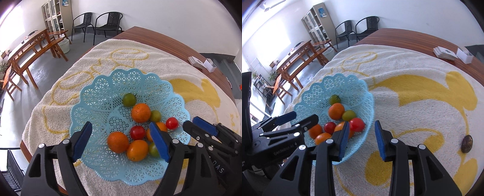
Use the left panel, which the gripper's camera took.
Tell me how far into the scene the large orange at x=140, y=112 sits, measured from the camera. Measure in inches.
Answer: The large orange at x=140, y=112 is at a depth of 6.4 inches.
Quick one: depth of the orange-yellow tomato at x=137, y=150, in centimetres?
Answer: The z-distance from the camera to the orange-yellow tomato at x=137, y=150 is 13.0 centimetres.
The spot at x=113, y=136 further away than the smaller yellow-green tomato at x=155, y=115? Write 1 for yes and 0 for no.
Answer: 0
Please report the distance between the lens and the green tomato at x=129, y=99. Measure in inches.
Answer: The camera is separated from the green tomato at x=129, y=99 by 7.4 inches.
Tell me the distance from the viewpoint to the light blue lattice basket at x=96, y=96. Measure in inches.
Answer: From where the picture was taken, the light blue lattice basket at x=96, y=96 is about 7.3 inches away.
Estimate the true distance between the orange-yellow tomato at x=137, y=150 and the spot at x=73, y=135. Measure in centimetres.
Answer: The straight-line distance between the orange-yellow tomato at x=137, y=150 and the spot at x=73, y=135 is 10.0 centimetres.
